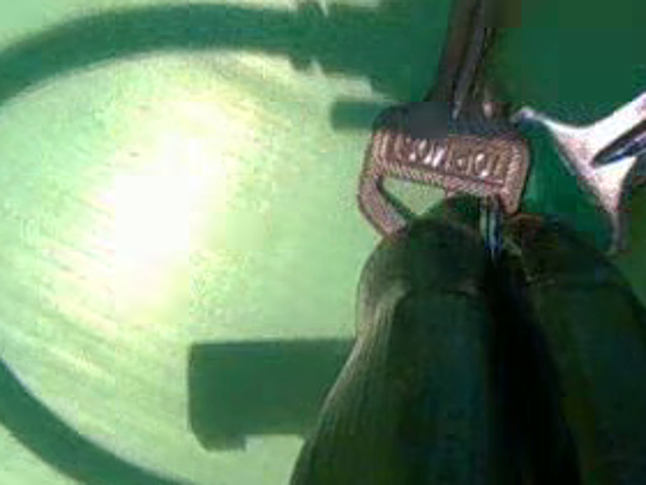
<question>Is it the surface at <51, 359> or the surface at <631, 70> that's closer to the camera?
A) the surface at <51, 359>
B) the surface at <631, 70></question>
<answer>B)</answer>
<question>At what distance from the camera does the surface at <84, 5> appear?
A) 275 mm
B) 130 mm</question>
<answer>B)</answer>
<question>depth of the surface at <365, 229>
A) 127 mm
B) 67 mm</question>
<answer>A)</answer>
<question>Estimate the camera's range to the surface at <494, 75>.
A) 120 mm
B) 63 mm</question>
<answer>A)</answer>
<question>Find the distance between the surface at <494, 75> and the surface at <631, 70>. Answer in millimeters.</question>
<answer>18 mm</answer>
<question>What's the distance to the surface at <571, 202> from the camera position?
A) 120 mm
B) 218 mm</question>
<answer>A)</answer>
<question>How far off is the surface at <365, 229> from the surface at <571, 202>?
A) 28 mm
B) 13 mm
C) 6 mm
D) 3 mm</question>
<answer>A)</answer>
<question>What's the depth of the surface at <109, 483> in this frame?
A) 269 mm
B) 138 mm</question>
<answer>B)</answer>
